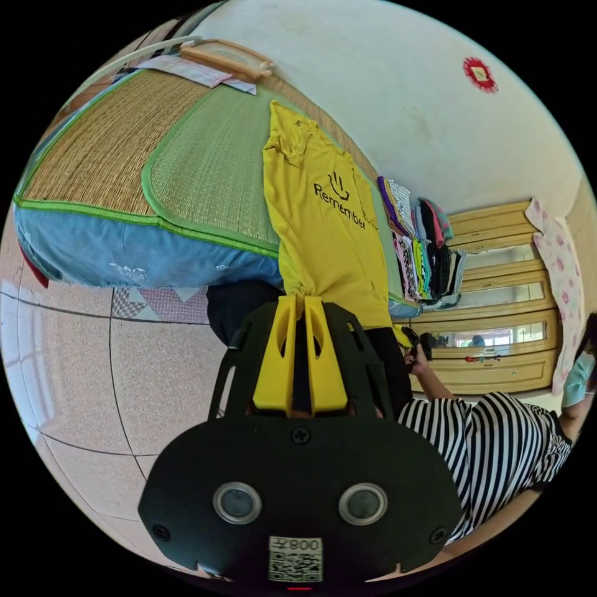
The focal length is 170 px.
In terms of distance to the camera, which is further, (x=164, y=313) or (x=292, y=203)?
(x=164, y=313)

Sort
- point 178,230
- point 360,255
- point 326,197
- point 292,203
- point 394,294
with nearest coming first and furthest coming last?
point 178,230, point 292,203, point 326,197, point 360,255, point 394,294

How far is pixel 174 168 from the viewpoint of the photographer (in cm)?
19.0

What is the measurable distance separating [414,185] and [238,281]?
1729mm

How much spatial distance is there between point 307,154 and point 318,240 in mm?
345

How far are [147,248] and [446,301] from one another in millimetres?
2141

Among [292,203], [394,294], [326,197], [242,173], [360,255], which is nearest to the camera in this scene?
[242,173]

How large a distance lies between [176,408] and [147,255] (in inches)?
29.22

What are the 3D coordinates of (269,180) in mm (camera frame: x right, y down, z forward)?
(-68, -272, 328)

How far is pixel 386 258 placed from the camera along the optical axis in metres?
0.838

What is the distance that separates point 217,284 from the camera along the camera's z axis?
409mm

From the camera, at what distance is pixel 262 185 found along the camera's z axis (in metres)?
0.329

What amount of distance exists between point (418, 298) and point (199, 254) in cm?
122.8

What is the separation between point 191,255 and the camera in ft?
0.842

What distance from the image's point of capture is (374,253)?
0.700 m

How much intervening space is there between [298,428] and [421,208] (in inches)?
77.88

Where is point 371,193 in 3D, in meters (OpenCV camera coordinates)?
(0.427, -0.650, 0.871)

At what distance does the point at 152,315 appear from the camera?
58.3 cm

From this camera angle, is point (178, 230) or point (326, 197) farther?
point (326, 197)

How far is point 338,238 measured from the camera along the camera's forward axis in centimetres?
51.1

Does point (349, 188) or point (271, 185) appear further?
point (349, 188)

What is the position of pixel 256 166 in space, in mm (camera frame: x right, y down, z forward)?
(-100, -311, 321)

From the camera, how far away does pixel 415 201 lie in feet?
4.462
